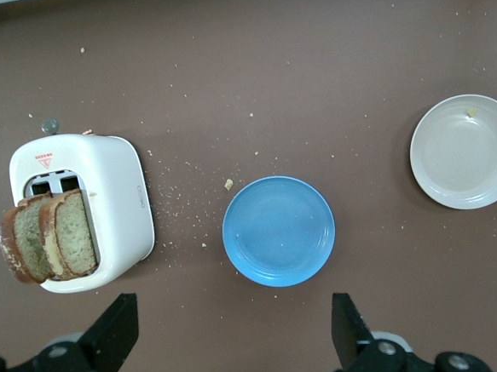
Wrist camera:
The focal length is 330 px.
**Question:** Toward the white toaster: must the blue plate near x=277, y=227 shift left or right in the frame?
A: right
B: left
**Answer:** B: left

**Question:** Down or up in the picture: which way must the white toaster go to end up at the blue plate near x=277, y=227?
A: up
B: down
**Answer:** B: down

